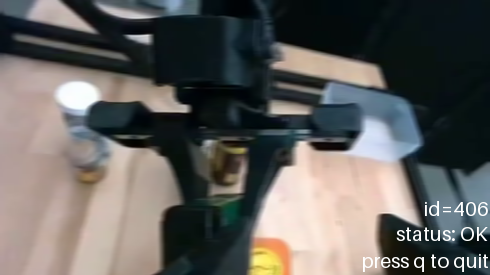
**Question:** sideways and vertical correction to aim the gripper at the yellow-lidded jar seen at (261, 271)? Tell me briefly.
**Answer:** That's 3.5 cm left and 15.2 cm down.

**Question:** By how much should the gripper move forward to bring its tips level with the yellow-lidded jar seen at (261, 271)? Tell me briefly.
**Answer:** It's 17.1 cm.

